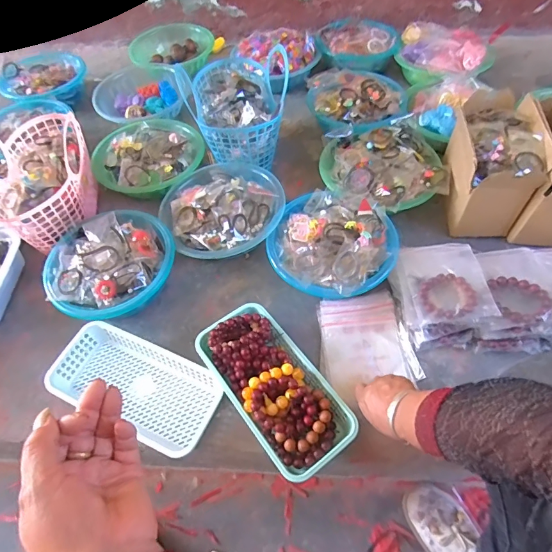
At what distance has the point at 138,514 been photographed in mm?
258

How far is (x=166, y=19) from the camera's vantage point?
1.22 m

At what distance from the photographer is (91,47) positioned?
1284 millimetres

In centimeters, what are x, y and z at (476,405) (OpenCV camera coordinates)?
(19.5, 12.6, 38.9)

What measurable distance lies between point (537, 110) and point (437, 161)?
18.1 cm

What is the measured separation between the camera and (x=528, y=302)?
60.5cm

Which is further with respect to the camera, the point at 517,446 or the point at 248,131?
the point at 248,131

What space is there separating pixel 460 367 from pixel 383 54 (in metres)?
0.83

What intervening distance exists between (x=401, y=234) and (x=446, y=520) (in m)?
0.51

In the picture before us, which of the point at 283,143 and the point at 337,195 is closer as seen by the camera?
the point at 337,195

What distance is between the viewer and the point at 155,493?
28.58 inches

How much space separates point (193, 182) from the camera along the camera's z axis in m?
0.81

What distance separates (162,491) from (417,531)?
44.5 centimetres

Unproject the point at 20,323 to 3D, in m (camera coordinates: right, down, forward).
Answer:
(-0.455, 0.084, 0.715)

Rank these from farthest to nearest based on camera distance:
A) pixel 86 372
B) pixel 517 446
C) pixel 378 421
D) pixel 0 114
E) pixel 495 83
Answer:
pixel 495 83 > pixel 0 114 > pixel 86 372 > pixel 378 421 > pixel 517 446

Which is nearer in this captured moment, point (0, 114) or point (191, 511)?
point (191, 511)

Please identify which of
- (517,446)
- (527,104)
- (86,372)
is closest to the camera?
(517,446)

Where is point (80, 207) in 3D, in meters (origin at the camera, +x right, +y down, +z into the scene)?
(-0.364, -0.127, 0.747)

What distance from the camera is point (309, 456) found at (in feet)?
1.81

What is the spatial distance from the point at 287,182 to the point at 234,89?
0.724 ft

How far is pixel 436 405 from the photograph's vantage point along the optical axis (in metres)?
0.43

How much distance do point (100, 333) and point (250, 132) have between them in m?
0.46

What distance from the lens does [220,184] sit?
0.80m
